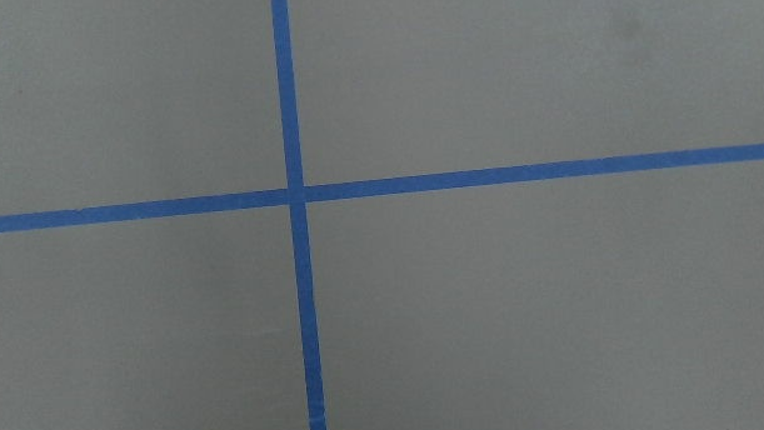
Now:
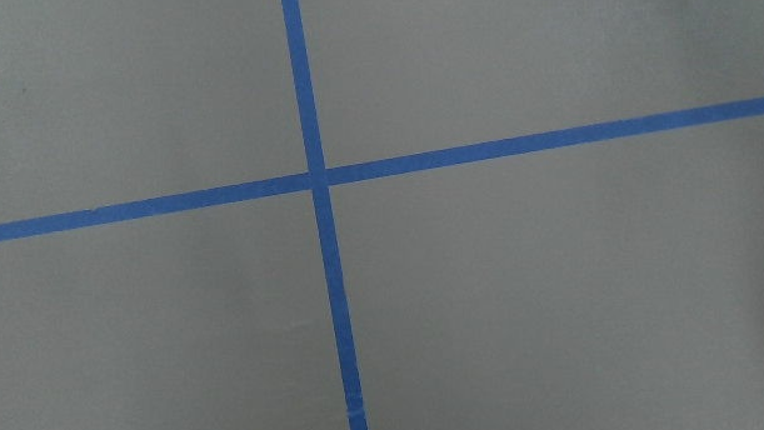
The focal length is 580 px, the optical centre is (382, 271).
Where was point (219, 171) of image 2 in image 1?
[202, 182]
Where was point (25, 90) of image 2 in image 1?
[21, 91]
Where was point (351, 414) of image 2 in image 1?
[313, 420]
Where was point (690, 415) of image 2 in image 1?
out of view
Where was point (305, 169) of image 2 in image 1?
[284, 185]
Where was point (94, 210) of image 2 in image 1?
[79, 210]
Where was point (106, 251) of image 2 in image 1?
[88, 250]
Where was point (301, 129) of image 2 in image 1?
[284, 147]
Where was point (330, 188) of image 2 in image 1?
[307, 204]
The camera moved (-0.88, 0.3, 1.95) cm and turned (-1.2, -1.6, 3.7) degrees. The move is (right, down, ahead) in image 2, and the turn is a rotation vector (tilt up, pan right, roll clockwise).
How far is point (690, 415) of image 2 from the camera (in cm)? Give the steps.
In image 1: out of view, so can't triangulate
Depth by eye ≈ 33.5 cm
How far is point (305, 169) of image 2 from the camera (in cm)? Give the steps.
In image 1: (284, 185)
Lens distortion: small
Without the rotation = (284, 185) rotated by (1.2, 1.6, -3.7) degrees = (295, 179)
Disparity in x = 295 − 305 = -10 px
Pixels from centre = 295 − 382 = -87 px
Depth = (focal length × move right − pixels from centre × move ahead) ÷ disparity = (580 × (-0.88) − (-87) × 1.95) ÷ (-10) = (-510.4 − (-169.65)) ÷ (-10) = -340.75 ÷ (-10) = 34.1 cm
